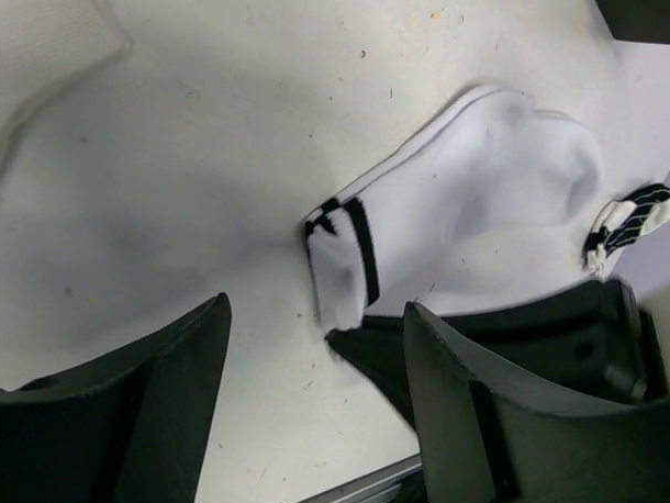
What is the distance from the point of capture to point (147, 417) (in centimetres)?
8.3

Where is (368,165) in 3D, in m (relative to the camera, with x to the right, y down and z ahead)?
(0.016, -0.041, 0.208)

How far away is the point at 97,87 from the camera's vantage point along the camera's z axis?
0.123m

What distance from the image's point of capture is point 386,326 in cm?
20.3

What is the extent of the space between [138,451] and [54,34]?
0.102 meters

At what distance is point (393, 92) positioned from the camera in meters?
0.198

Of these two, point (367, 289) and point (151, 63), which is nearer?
point (151, 63)

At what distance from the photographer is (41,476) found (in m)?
0.057

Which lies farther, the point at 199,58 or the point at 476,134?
the point at 476,134

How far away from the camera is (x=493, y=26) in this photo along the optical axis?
8.80 inches

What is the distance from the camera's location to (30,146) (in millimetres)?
119

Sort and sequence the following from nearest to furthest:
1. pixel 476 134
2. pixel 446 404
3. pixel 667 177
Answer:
1. pixel 446 404
2. pixel 476 134
3. pixel 667 177

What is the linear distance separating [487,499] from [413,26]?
0.183 meters

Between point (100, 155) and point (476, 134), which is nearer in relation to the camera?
point (100, 155)

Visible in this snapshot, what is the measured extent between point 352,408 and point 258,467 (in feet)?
0.245

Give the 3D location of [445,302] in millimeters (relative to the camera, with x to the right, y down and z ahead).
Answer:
(83, 38, 321)

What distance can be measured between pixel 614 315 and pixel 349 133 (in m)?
0.129

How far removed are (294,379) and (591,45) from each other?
299mm

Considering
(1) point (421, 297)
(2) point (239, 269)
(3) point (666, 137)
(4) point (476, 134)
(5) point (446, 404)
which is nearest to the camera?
(5) point (446, 404)

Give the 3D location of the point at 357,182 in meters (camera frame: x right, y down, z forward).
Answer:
(0.011, -0.033, 0.208)

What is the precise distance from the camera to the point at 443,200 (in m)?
0.261

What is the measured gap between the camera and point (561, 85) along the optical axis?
0.967ft

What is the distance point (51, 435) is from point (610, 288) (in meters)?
0.187
